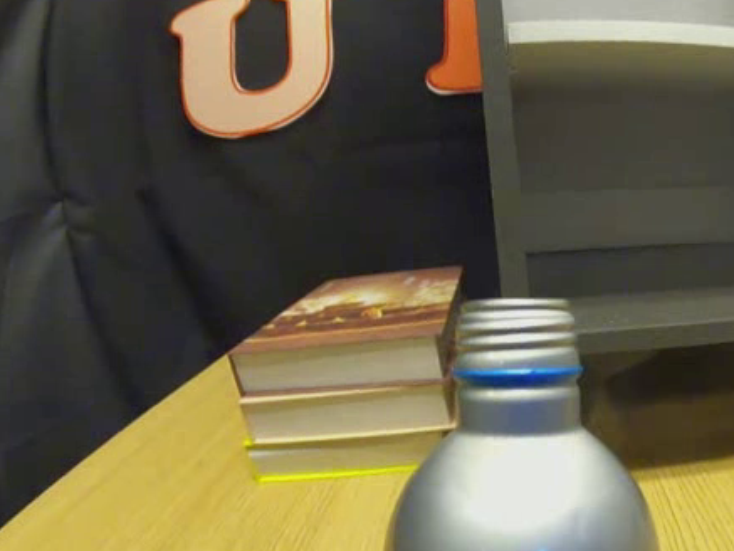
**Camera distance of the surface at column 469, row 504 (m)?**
0.090 metres

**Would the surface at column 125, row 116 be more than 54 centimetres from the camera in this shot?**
yes

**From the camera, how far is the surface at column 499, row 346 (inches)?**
3.8 inches

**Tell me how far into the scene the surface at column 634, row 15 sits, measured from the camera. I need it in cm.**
50.4 centimetres

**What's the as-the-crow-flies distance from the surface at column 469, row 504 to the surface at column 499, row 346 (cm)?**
3.4 centimetres

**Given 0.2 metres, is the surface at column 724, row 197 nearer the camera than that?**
no

